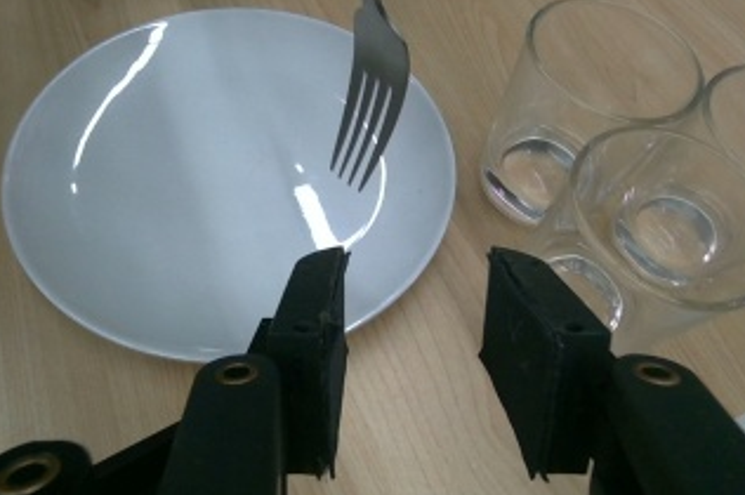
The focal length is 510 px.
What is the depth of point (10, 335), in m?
0.211
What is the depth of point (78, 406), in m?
0.200
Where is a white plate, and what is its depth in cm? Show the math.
Pixel: (175, 192)
Endpoints: (9, 228), (446, 132)
Apparent span = √((446 − 9)² + (228 − 132)²) = 447 px
Physical span ≈ 19.8 cm
Depth = focal length × physical span / apparent span = 510 × 19.8 / 447 = 22.6 cm
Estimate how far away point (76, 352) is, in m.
0.210
